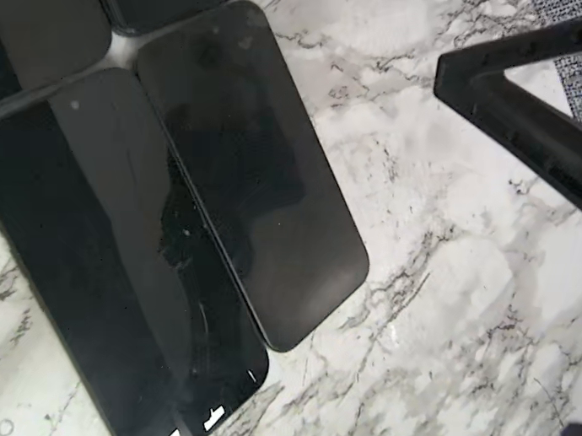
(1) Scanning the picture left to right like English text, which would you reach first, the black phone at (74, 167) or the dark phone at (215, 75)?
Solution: The black phone.
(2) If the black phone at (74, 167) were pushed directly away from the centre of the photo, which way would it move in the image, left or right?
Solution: Left.
